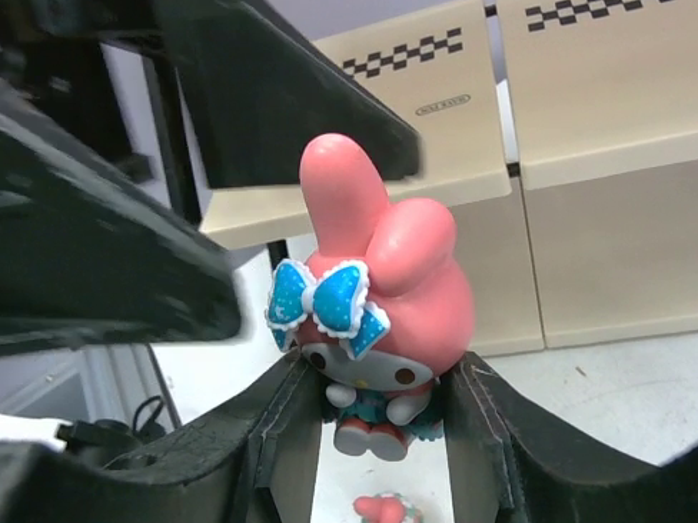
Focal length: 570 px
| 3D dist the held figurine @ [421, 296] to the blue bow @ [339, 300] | 1.9 cm. |
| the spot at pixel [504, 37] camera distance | 44.1 cm. |
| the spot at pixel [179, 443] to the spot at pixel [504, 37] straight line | 43.9 cm. |
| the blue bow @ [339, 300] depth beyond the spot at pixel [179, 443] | 3.0 cm. |
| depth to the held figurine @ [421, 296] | 12.0 cm. |
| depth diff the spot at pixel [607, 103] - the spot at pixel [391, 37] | -15.9 cm. |
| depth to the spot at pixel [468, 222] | 60.3 cm. |
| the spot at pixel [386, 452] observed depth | 13.8 cm. |
